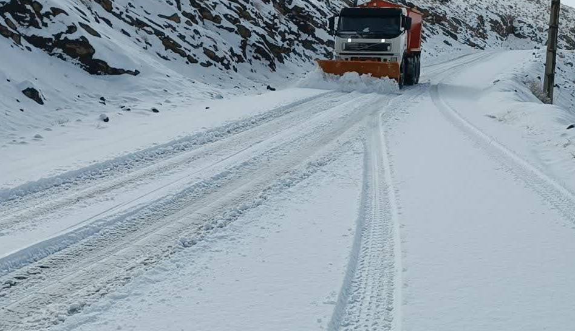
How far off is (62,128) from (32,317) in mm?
7268

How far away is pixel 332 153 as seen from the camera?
882 cm

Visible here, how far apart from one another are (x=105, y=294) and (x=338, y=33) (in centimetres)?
1626

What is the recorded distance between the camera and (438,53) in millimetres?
39974

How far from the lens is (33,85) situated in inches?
457

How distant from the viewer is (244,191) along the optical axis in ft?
22.0

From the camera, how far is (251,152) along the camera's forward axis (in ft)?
28.4

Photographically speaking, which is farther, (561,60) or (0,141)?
(561,60)

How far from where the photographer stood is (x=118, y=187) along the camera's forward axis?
6718 millimetres

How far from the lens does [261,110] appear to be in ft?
41.1

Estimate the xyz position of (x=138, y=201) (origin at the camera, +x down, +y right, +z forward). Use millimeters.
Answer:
(374, -1531, 6186)

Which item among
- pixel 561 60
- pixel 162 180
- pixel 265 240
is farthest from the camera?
pixel 561 60

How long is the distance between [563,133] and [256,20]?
15395mm

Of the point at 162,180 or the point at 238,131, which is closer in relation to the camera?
the point at 162,180

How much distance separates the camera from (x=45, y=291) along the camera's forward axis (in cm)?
411

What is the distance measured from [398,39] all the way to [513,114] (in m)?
6.80

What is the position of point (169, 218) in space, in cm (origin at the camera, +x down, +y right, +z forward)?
(50, -113, 572)

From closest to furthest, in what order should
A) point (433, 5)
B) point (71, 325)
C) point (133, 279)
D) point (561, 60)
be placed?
point (71, 325) < point (133, 279) < point (561, 60) < point (433, 5)

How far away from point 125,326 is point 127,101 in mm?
10130

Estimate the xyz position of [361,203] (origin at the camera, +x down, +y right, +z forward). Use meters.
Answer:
(0.40, 0.77, 6.38)

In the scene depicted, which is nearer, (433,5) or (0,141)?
(0,141)

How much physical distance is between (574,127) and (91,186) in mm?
8300

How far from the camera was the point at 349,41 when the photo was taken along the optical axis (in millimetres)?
19064
